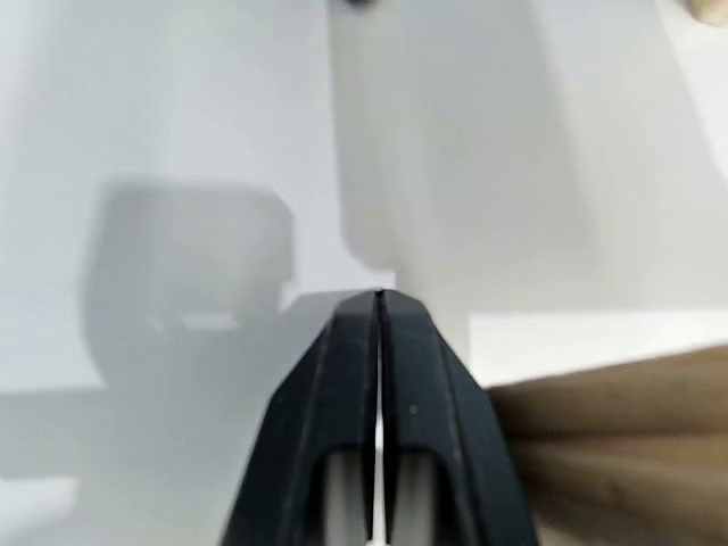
1. What is the depth value of pixel (196, 241)?
94 millimeters
2. In this picture, how far from the camera is pixel (334, 23)?
122 millimeters
3. Compute the depth of pixel (171, 170) in camera coordinates.
97 millimeters
4. how far away is pixel (56, 480) from the camera in this shot
74 millimeters
5. In the actual world, pixel (478, 418) is how far from pixel (171, 170)?
101 millimeters
